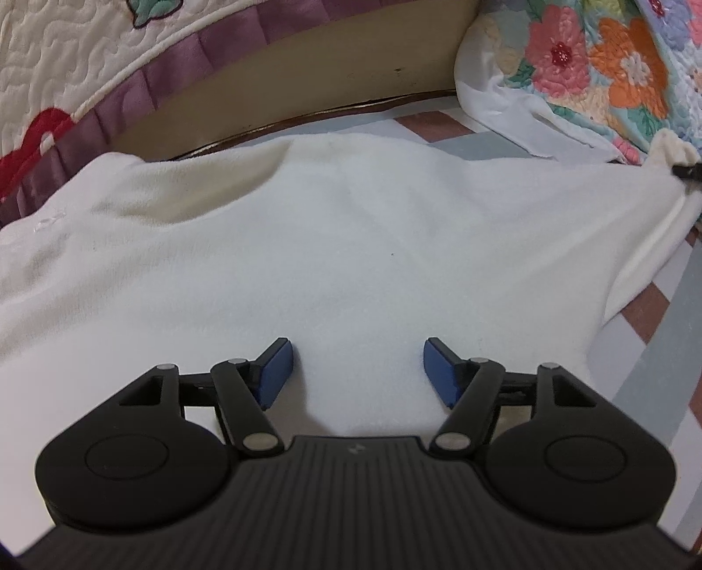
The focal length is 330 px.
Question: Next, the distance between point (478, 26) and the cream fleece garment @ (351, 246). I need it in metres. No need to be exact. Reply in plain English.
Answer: Going straight from point (478, 26) to the cream fleece garment @ (351, 246) covers 0.39 m.

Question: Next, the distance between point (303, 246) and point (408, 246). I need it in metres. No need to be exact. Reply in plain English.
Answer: Going straight from point (303, 246) to point (408, 246) covers 0.06 m.

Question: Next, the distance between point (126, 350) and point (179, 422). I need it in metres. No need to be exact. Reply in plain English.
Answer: Going straight from point (126, 350) to point (179, 422) covers 0.12 m.

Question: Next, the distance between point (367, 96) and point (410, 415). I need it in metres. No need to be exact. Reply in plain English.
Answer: Going straight from point (367, 96) to point (410, 415) covers 0.36 m.

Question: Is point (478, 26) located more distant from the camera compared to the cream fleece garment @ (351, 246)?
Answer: Yep

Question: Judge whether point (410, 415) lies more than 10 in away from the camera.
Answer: Nope

